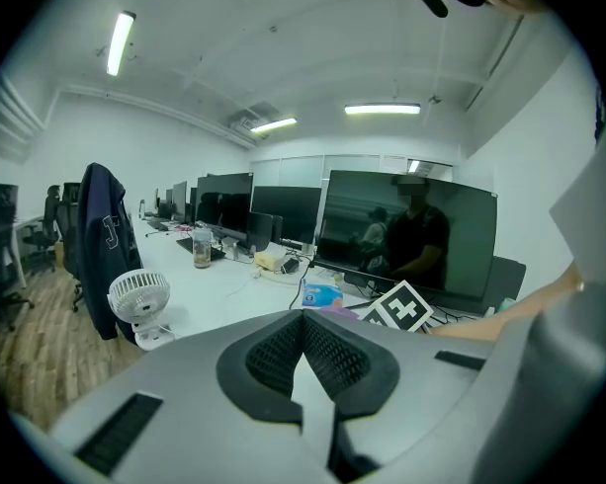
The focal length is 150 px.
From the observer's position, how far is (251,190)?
0.728m

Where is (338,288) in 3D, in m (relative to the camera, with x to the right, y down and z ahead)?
(0.125, 0.166, 0.509)

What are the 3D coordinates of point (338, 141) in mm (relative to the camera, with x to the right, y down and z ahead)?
(824, -2322, 3024)

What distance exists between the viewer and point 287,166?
3751 millimetres

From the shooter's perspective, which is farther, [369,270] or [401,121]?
[401,121]

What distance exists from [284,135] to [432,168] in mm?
3766

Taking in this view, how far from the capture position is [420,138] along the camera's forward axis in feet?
7.262

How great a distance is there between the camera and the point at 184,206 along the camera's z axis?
1.314 meters

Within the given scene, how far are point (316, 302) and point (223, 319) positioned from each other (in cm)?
28.3

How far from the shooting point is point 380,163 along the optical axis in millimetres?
2712

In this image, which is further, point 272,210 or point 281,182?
point 281,182

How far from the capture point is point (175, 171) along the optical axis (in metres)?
2.756

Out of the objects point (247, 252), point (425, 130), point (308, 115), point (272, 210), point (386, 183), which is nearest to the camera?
point (386, 183)

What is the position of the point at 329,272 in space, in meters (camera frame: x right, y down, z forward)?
(0.129, 0.146, 0.712)

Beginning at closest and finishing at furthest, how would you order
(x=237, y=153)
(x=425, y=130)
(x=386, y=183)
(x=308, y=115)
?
(x=386, y=183)
(x=425, y=130)
(x=308, y=115)
(x=237, y=153)

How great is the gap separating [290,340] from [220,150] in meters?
5.044

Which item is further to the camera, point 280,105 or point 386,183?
point 280,105

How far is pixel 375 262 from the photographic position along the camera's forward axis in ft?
1.551

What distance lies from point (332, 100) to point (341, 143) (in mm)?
1110

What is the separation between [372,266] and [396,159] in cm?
320.6

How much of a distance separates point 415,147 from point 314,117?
252.6 centimetres

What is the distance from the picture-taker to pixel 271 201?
1161 mm

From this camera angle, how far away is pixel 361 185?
1.630 feet
